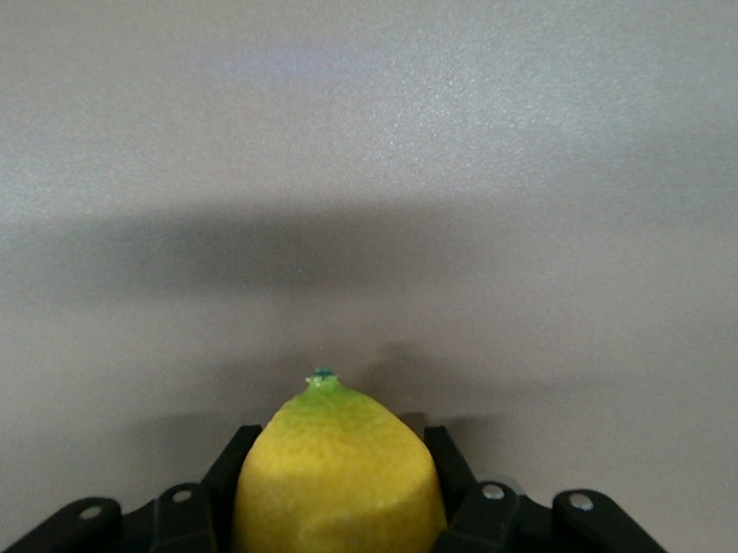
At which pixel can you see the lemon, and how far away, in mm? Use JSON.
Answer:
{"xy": [336, 469], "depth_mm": 112}

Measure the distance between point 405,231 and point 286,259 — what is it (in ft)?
0.13

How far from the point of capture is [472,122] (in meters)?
0.14

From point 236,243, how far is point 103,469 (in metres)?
0.10

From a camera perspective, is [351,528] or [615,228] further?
[615,228]

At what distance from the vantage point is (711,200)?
0.460ft

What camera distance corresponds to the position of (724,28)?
0.13 meters

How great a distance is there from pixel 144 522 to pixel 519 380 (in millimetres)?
116

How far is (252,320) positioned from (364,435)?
0.06 m

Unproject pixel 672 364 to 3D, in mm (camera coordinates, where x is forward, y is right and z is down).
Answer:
(151, 101, 29)

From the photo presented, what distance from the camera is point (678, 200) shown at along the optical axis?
14.1cm

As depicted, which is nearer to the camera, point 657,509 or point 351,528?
point 351,528

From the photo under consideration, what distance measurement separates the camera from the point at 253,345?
0.16m

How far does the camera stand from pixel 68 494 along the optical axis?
0.17m

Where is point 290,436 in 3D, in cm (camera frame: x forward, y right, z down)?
(12.1, -2.0, 4.2)

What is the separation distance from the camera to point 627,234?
0.14m

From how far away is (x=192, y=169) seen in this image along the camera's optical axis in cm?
14.6
